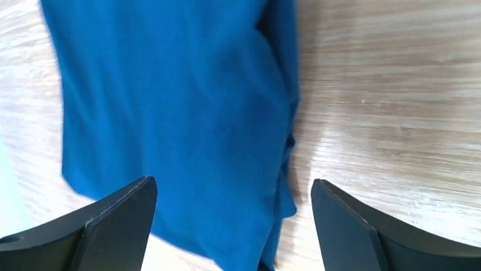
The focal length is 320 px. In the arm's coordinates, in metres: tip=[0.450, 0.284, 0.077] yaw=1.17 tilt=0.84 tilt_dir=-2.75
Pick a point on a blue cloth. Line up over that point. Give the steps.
Blue cloth: at (175, 44)
Going straight down, the gripper lands at: (272, 165)
Gap right in the image ~ -0.062 m
Gap up in the image ~ 0.063 m
Image right, in the arm's axes = (cos(yaw), sin(yaw)) = (cos(1.17), sin(1.17)) = (0.390, 0.921)
Image up, in the arm's axes = (-sin(yaw), cos(yaw)) = (-0.921, 0.390)
Move = gap right * image right + gap up * image up = -0.062 * (0.390, 0.921) + 0.063 * (-0.921, 0.390) = (-0.082, -0.033) m
New position = tip + move = (0.450, 0.284) + (-0.082, -0.033) = (0.368, 0.251) m
Length of the move = sqrt((-0.082)**2 + (-0.033)**2) = 0.088 m
Lined up before moving (within 0.02 m)? 0.088 >= 0.02, so no
